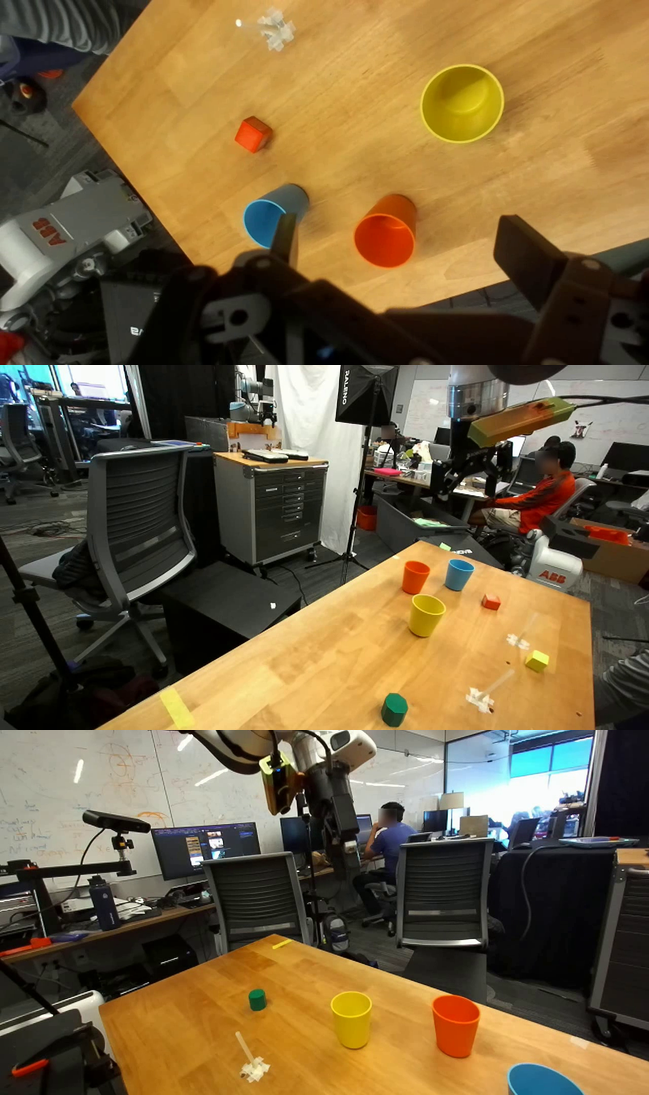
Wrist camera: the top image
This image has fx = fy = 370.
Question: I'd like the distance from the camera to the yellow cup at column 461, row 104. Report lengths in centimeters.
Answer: 44 cm

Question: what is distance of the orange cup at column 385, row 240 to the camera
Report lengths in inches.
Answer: 20 in

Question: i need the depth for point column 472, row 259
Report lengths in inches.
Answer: 20 in

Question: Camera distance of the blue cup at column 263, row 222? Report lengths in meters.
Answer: 0.54 m

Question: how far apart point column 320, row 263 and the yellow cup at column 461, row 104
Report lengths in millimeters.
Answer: 328 mm

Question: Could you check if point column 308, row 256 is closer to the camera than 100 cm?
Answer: yep

